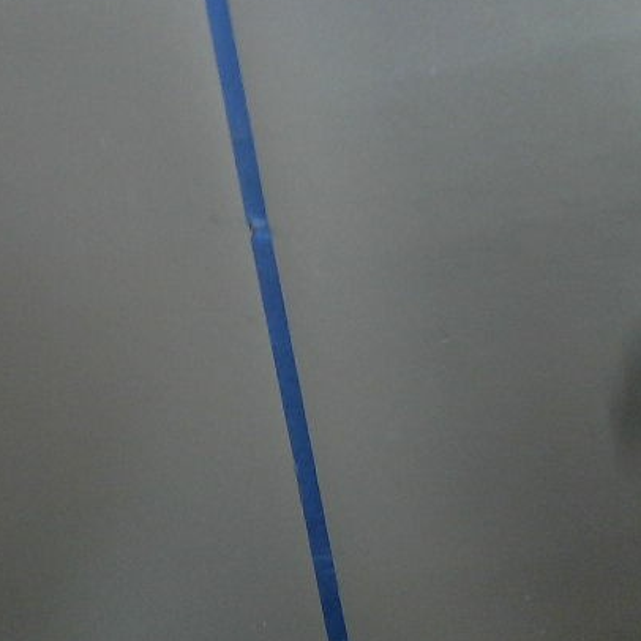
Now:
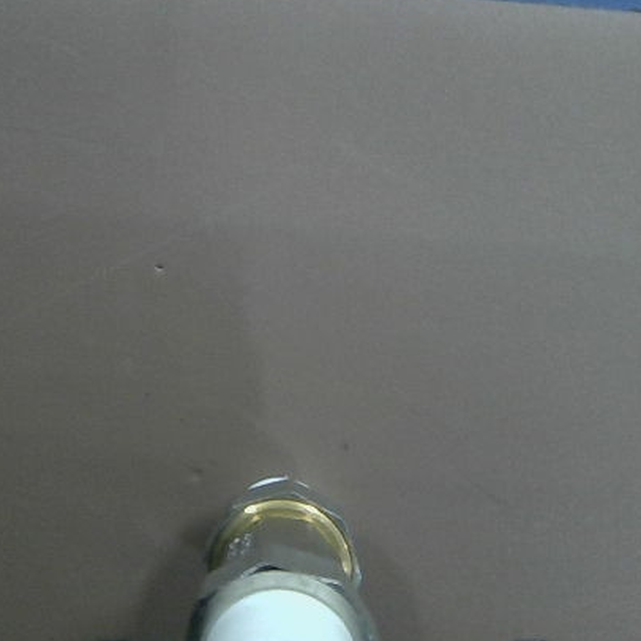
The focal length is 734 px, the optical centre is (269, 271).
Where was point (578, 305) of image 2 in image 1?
out of view
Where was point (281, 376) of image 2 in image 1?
out of view
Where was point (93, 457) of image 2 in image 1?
[634, 201]
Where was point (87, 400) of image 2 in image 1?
[622, 166]
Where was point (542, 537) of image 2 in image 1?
out of view
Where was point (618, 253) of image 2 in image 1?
out of view
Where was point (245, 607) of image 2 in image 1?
out of view
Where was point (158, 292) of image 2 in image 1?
out of view
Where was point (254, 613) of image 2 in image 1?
out of view
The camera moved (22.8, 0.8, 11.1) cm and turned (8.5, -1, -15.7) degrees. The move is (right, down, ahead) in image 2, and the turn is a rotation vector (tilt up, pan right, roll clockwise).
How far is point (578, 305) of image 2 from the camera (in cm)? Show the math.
Match in image 1: out of view, so can't triangulate
Depth ≈ 22.9 cm
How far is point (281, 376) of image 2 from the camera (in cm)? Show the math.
Match in image 1: out of view, so can't triangulate
Depth ≈ 22.9 cm
